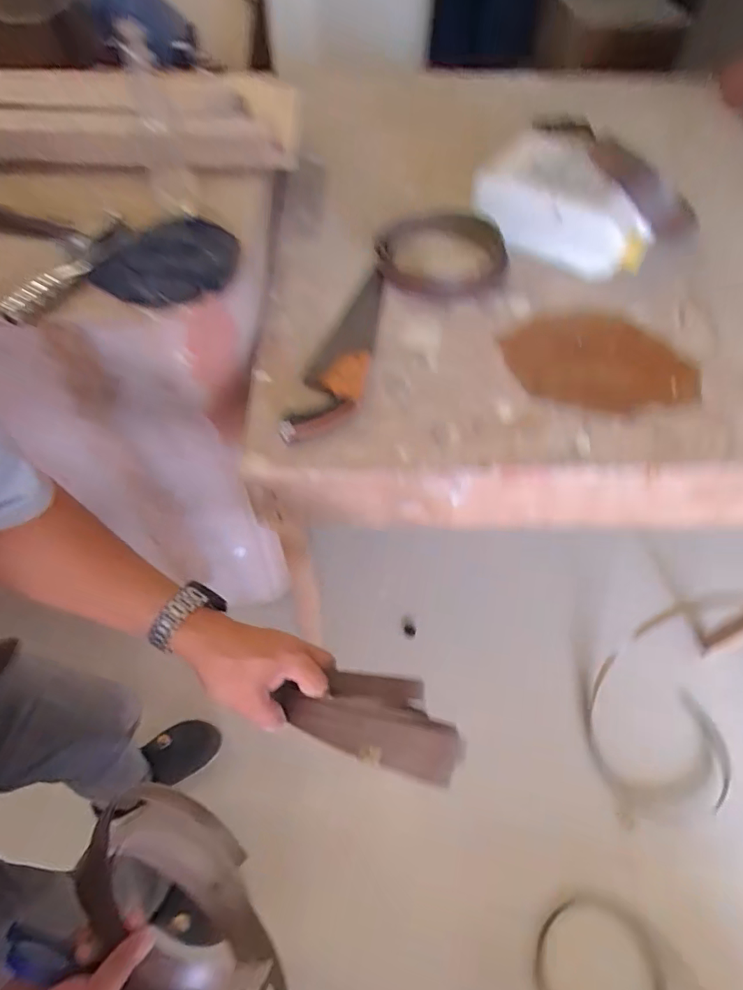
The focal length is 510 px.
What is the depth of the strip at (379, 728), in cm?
44.8
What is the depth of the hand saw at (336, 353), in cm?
68.1
